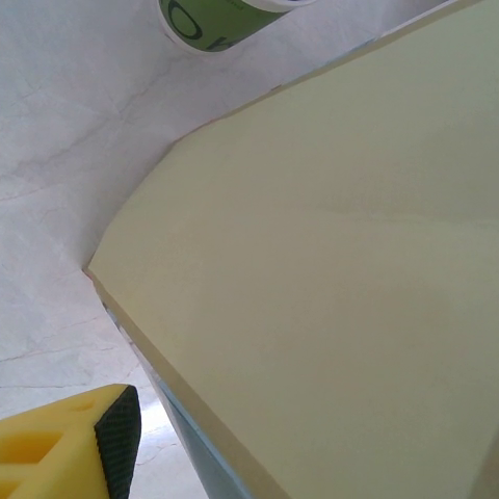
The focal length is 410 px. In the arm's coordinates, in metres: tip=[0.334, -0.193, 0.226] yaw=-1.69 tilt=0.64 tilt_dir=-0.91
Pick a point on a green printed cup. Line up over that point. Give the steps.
Green printed cup: at (219, 19)
Spot straight below the gripper: (102, 299)
Offset right in the image: about 0.056 m
Offset up in the image: about 0.166 m
Image right, in the arm's axes = (cos(yaw), sin(yaw)) = (cos(-1.69), sin(-1.69)) = (-0.119, -0.993)
Image up, in the arm's axes = (-sin(yaw), cos(yaw)) = (0.993, -0.119)
Move = offset right * image right + offset up * image up = 0.056 * (-0.119, -0.993) + 0.166 * (0.993, -0.119) = (0.158, -0.075) m
Goal = tip + move = (0.334, -0.193) + (0.158, -0.075) = (0.492, -0.268) m
Length of the move = sqrt(0.158^2 + (-0.075)^2) = 0.175 m
Lined up before moving (within 0.02 m)? 0.175 >= 0.02, so no
